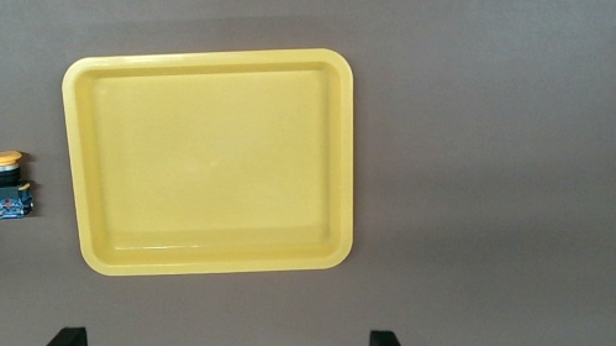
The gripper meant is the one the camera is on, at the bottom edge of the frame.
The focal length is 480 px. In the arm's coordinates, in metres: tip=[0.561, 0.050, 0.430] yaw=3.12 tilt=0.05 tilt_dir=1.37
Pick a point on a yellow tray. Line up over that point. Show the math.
Yellow tray: pixel (211, 160)
Going straight down, the gripper lands at: (257, 157)
Error right in the image ≈ -0.056 m
Error up in the image ≈ -0.001 m
Image right, in the arm's axes = (cos(yaw), sin(yaw)) = (cos(3.12), sin(3.12)) = (-1.000, 0.022)
Image up, in the arm's axes = (-sin(yaw), cos(yaw)) = (-0.022, -1.000)
Move = error right × image right + error up × image up = -0.056 × (-1.000, 0.022) + (-0.001) × (-0.022, -1.000) = (0.056, 0.000) m
Goal = tip + move = (0.561, 0.050) + (0.056, 0.000) = (0.617, 0.050) m
Length of the move = √(0.056² + 0.000²) = 0.056 m
Lined up already (within 0.02 m)? 0.056 ≥ 0.02, so no
